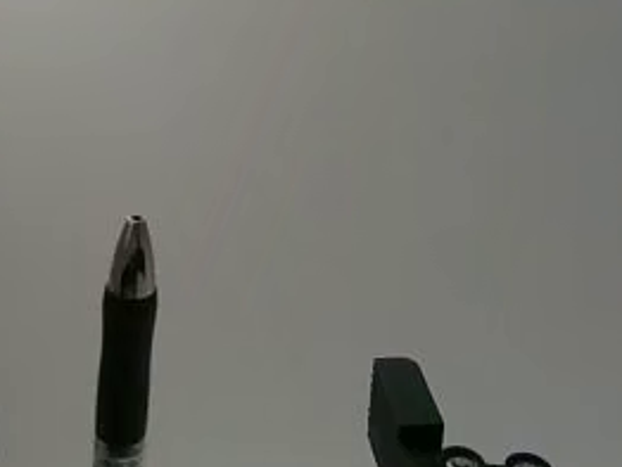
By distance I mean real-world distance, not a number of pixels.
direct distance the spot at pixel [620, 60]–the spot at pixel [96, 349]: 46.4 cm
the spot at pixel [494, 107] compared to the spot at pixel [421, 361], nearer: the spot at pixel [494, 107]
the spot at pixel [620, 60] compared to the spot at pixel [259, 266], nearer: the spot at pixel [620, 60]
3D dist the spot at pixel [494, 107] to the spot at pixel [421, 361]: 17.2 cm
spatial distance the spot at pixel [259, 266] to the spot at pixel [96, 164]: 14.9 cm
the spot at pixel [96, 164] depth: 68.2 cm
